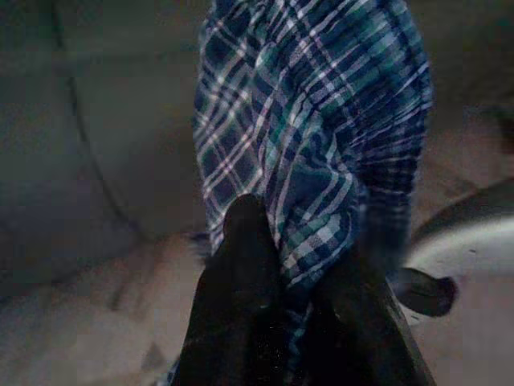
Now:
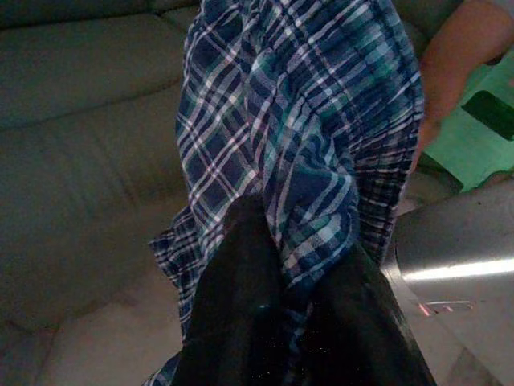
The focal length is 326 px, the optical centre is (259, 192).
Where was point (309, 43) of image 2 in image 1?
moved
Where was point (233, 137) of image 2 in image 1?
moved
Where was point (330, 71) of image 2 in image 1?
moved
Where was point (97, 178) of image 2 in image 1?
hidden
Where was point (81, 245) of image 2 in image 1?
hidden
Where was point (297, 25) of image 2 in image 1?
moved
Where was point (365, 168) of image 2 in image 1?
on the gripper
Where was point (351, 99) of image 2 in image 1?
moved
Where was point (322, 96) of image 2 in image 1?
moved
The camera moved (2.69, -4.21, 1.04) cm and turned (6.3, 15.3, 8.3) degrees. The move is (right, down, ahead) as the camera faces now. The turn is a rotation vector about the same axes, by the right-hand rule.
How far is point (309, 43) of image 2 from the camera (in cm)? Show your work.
In image 1: it moved, so can't triangulate
Depth by eye ≈ 8.3 cm
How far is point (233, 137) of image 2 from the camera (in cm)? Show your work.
In image 1: it moved, so can't triangulate
Depth by eye ≈ 12.0 cm
